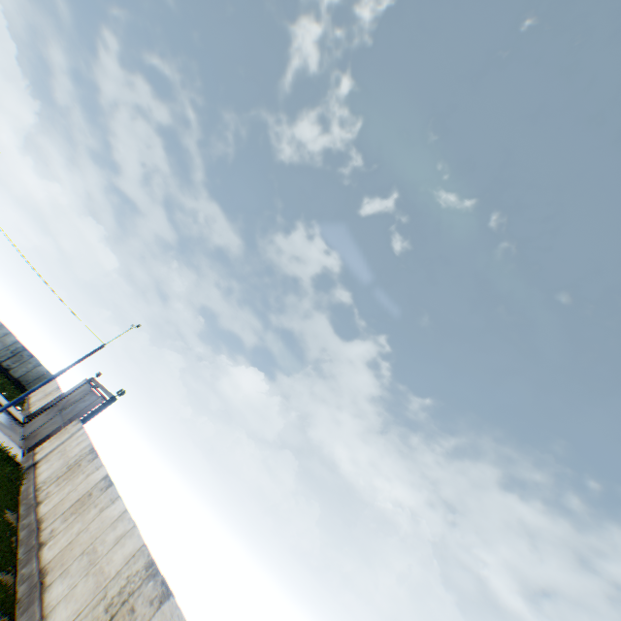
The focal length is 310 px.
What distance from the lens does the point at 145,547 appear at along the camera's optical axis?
9.84 metres

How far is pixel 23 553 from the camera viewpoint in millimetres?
12141

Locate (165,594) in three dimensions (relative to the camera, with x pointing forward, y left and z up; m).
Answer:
(8.21, 3.84, -7.51)

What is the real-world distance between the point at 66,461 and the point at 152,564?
12.3 m

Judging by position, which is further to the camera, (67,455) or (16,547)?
(67,455)

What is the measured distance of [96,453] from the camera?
1669 cm

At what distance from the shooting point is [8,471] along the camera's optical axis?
1669cm

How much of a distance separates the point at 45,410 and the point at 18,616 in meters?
24.3

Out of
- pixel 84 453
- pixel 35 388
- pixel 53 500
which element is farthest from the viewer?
pixel 35 388

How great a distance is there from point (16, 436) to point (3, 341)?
19.2 m

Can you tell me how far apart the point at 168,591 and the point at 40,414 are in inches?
1186

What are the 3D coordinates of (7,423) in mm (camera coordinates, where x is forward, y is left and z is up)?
(24469, 23895, -8908)

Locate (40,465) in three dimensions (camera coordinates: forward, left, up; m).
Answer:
(18.55, 16.14, -9.24)

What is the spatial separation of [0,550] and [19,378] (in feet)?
114

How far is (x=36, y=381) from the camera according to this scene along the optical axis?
38.3 m

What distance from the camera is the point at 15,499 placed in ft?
51.5

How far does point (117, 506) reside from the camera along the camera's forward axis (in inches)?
477

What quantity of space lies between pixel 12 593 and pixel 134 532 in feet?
14.4

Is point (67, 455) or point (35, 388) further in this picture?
point (35, 388)

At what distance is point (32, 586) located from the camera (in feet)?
34.3

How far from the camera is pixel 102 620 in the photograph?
8359mm

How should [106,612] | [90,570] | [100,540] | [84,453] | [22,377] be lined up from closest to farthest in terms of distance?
[106,612]
[90,570]
[100,540]
[84,453]
[22,377]

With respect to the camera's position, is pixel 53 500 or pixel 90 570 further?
pixel 53 500
